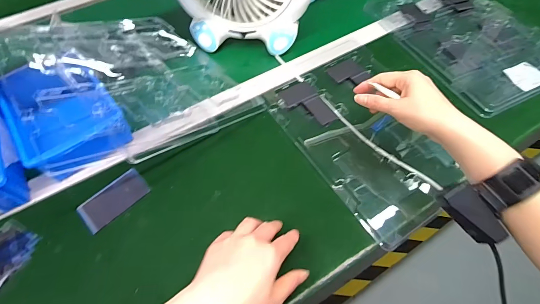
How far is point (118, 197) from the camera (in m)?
0.426
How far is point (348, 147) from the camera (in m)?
0.458
